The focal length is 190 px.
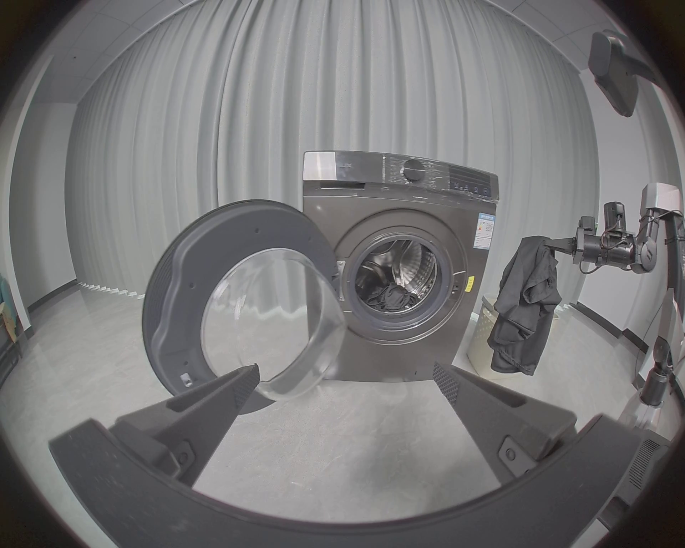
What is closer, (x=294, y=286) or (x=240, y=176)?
(x=294, y=286)

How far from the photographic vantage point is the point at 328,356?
0.41m

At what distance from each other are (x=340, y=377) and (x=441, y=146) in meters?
1.35

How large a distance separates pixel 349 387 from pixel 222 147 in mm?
1420

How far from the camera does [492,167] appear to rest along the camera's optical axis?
84.6 cm

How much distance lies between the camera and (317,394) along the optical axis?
0.66 m

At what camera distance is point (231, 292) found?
257mm

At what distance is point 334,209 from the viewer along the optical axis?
19.47 inches

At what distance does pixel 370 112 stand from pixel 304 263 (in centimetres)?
103.2

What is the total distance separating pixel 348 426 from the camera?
53.8 cm

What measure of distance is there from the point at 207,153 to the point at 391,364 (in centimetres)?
147.2

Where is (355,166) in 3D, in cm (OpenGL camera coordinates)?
(3.4, 28.4, -44.9)

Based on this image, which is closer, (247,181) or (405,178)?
(405,178)

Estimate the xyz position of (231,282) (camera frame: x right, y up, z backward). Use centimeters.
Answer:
(-17.0, -1.4, -25.8)

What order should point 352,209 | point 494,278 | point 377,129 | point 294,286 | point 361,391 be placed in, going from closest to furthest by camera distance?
point 294,286 < point 352,209 < point 361,391 < point 377,129 < point 494,278

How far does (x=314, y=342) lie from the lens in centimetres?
45.0

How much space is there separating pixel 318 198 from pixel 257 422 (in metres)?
0.78

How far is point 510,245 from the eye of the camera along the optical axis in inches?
40.04

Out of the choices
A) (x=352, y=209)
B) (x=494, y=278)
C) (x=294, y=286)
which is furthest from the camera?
(x=494, y=278)

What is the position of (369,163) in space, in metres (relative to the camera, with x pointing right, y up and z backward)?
(0.072, 0.291, -0.446)

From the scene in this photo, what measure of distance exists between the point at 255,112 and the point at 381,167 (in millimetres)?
928

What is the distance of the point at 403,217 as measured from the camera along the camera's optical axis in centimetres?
49.8

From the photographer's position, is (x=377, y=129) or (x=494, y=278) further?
(x=494, y=278)
